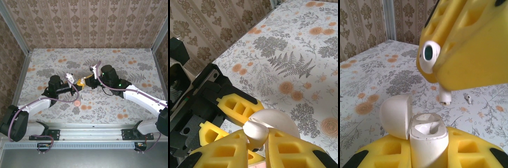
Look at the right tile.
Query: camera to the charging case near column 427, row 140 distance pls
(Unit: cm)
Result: 6
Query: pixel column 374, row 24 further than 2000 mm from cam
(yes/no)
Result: no
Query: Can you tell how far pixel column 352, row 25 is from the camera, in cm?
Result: 59
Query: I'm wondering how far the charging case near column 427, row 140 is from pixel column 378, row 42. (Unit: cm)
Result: 80
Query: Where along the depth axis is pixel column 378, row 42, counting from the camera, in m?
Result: 0.77
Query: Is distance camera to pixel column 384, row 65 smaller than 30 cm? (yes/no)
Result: no
